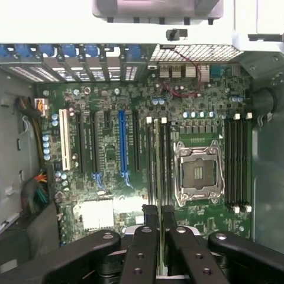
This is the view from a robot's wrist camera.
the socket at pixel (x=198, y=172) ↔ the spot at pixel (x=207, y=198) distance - 4.5 cm.
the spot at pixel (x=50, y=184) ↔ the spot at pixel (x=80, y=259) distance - 26.2 cm.
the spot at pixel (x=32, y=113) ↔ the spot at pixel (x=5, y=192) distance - 9.6 cm.
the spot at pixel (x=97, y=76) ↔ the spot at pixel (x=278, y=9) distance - 33.1 cm.
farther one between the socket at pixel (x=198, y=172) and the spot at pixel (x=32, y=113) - The socket at pixel (x=198, y=172).
